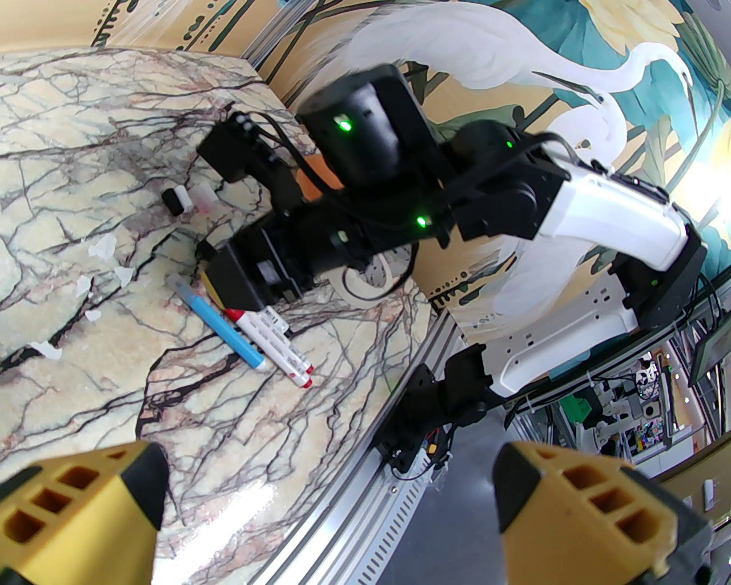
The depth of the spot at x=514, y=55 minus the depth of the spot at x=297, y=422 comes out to 7 inches.
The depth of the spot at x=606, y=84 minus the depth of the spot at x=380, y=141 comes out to 11 inches.
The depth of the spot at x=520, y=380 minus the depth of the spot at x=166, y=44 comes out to -7 inches.
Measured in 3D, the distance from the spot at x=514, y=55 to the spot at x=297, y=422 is 28 inches.
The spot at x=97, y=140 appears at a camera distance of 14 inches.
